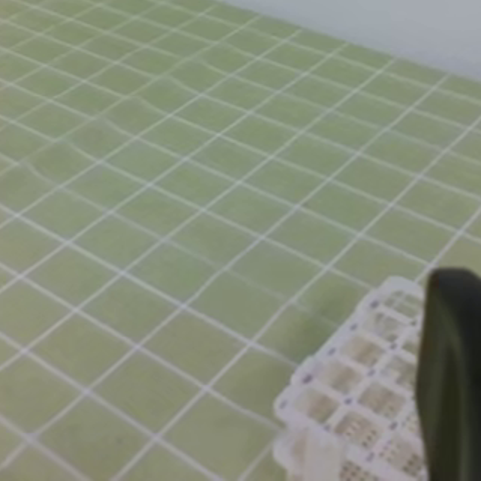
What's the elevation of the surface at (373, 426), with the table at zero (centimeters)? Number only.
6.6

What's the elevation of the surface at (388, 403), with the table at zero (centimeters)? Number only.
6.6

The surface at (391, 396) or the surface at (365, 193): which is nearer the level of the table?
surface at (365, 193)

